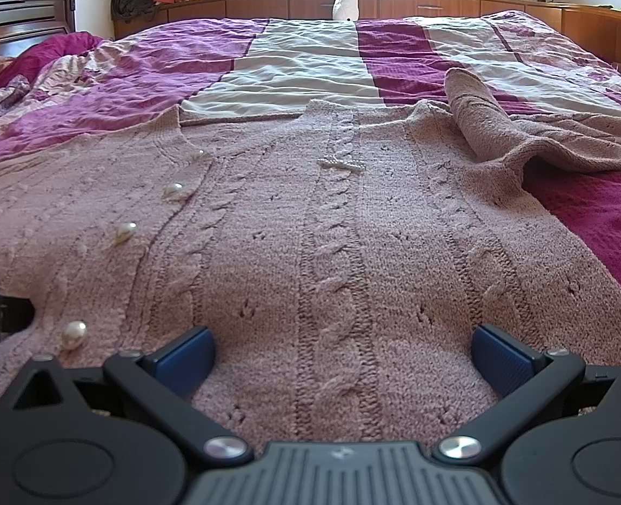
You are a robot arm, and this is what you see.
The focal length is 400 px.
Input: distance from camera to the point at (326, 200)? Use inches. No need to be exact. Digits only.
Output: 9
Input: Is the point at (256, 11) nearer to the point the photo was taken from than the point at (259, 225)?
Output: No.
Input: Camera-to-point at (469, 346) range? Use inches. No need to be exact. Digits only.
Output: 5
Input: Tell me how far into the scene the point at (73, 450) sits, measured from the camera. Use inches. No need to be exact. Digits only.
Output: 2
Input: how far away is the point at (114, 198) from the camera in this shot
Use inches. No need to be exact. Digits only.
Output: 10
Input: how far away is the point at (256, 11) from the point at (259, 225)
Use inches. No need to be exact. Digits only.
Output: 92
